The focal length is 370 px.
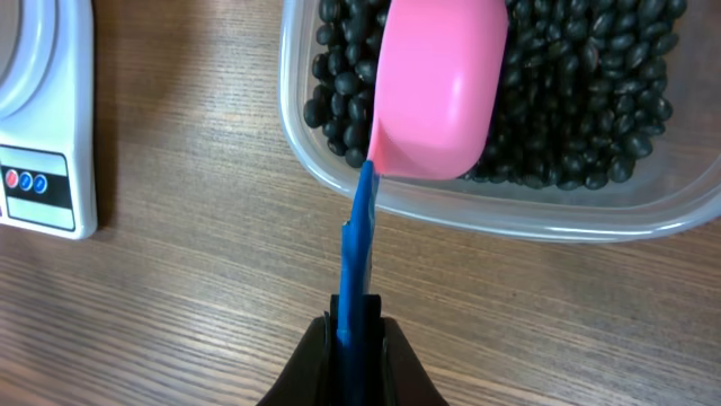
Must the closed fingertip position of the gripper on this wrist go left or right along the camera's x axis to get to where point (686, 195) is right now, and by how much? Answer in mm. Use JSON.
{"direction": "right", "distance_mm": 104}

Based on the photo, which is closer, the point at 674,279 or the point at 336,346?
the point at 336,346

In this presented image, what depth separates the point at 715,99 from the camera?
14.8 cm

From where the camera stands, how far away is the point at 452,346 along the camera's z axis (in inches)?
8.23

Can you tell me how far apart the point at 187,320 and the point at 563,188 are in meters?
0.249

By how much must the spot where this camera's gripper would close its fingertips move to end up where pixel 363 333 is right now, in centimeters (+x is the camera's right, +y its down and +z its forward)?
(0.2, -0.6, -1.3)

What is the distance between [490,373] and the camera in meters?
0.205

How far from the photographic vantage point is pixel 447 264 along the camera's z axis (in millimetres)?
205

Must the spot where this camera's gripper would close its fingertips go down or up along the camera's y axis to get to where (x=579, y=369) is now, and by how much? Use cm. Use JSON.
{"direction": "down", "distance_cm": 5.4}

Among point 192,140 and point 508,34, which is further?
point 192,140

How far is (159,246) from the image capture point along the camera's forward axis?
0.842 ft

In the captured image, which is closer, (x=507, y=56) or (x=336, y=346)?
(x=336, y=346)

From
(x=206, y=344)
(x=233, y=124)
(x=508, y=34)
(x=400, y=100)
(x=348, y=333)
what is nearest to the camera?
(x=348, y=333)

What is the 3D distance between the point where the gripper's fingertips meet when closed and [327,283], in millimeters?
133

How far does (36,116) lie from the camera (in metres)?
0.242

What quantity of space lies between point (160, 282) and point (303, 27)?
0.211 metres

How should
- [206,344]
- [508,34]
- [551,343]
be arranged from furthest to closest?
[206,344] > [551,343] > [508,34]

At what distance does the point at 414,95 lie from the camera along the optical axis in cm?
11.6

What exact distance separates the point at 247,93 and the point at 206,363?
0.620 feet

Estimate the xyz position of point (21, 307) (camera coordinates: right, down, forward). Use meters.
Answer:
(-0.280, 0.088, 0.303)

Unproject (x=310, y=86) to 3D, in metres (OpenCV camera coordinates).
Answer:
(-0.018, -0.046, 0.145)

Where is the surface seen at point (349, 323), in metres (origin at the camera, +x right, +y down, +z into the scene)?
(-0.002, 0.027, 0.081)

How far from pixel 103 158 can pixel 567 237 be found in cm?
29.3

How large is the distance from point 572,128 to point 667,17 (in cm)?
5.0

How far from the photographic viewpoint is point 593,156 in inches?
5.98

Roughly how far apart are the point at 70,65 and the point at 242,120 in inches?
4.64

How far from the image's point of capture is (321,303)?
22.8 cm
